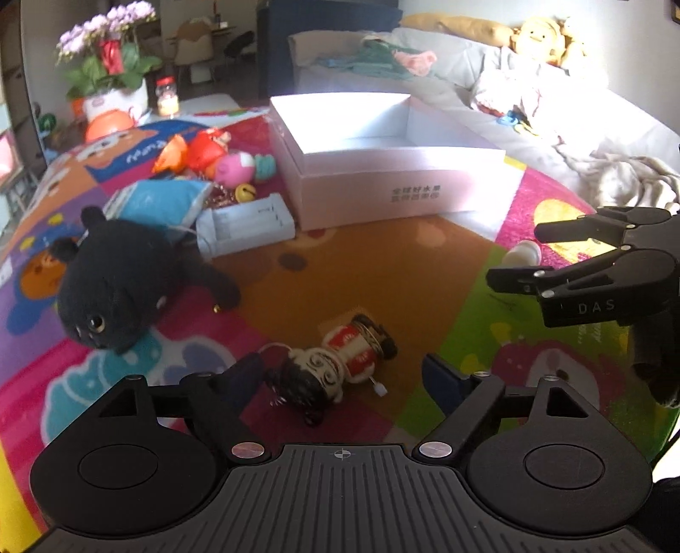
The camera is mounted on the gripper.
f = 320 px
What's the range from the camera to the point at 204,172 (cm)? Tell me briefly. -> Around 28.2 centimetres.
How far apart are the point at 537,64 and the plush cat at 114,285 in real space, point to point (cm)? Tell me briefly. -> 151.8 centimetres or so.
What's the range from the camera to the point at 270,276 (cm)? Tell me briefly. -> 21.8 centimetres.
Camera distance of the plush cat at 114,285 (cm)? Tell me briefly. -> Somewhere near 13.5 centimetres.
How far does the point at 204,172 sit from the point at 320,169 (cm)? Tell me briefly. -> About 14.0 centimetres apart.
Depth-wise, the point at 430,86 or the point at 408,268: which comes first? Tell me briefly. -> That's the point at 408,268.
